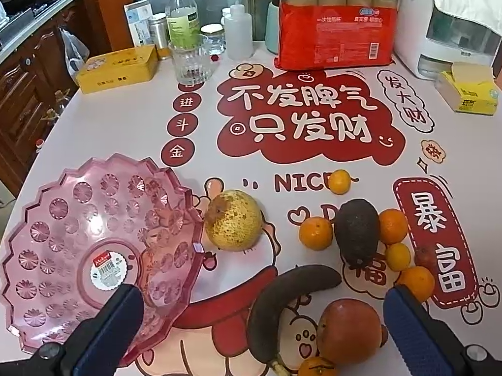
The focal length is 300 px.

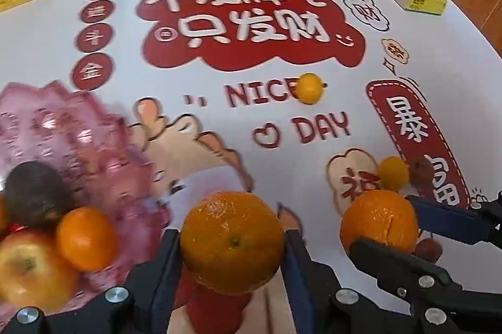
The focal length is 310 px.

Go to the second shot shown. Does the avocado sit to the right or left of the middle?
left
